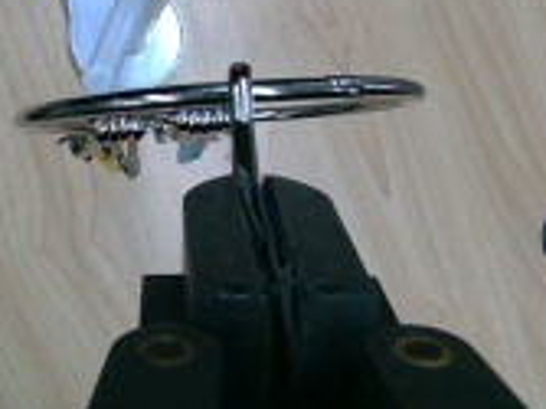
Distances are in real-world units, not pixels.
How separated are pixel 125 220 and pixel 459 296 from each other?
0.631 feet

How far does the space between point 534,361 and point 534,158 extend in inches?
4.60

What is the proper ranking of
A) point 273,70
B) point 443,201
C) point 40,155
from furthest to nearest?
point 443,201 → point 273,70 → point 40,155

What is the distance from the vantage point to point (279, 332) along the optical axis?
0.273ft

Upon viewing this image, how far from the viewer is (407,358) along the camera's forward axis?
0.238 ft

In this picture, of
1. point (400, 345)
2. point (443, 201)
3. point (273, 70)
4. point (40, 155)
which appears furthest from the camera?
point (443, 201)

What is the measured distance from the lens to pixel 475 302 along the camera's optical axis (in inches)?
16.49

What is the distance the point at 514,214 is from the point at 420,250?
6.1 cm

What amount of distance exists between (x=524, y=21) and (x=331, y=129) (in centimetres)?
12.9

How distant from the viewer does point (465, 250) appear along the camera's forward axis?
41.5cm

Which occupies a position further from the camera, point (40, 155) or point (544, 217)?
point (544, 217)

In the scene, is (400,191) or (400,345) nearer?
(400,345)

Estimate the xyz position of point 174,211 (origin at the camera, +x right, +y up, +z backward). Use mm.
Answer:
(-52, -3, -370)

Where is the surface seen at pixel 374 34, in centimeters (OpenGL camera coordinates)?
(5.4, 9.2, -39.3)

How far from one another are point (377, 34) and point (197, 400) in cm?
35.3

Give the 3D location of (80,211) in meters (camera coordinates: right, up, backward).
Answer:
(-0.099, -0.003, -0.356)

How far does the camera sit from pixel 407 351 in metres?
0.07

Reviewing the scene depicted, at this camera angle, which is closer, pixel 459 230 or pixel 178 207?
pixel 178 207

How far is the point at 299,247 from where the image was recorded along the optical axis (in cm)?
8.9

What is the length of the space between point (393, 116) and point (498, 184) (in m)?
0.07

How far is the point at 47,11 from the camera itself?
1.136 feet

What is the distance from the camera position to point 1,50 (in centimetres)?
34.1

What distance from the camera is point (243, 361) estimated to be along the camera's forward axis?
80 mm
